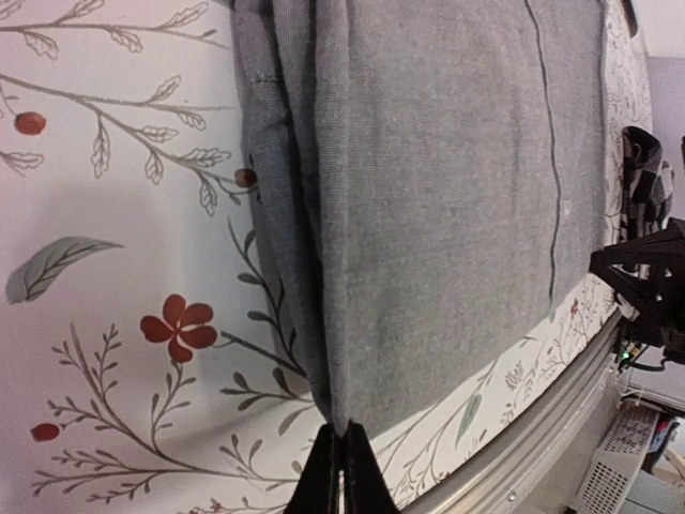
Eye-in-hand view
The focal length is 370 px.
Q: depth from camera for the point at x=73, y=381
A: 71 mm.
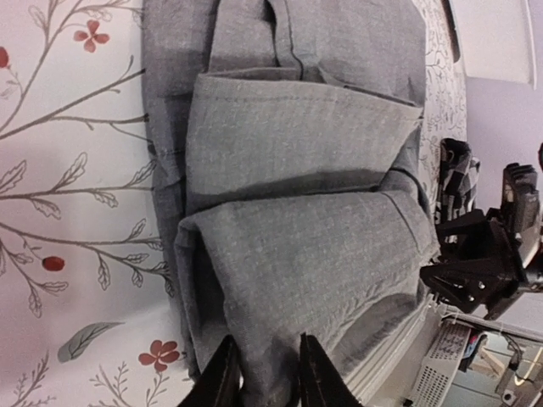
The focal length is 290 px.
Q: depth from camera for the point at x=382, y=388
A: 385 mm.
